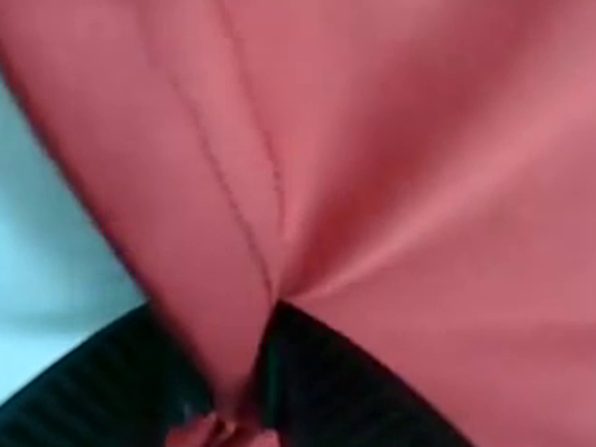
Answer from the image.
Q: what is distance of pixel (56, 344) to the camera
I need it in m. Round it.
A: Its depth is about 0.14 metres.
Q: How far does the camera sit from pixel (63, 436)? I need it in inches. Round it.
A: I'd say 4 inches.
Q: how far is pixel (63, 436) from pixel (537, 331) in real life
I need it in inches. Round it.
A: I get 3 inches.
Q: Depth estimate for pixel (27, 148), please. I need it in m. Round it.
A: I'd say 0.12 metres.
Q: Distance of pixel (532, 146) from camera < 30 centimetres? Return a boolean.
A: True
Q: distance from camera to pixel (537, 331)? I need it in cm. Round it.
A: Approximately 15 centimetres.
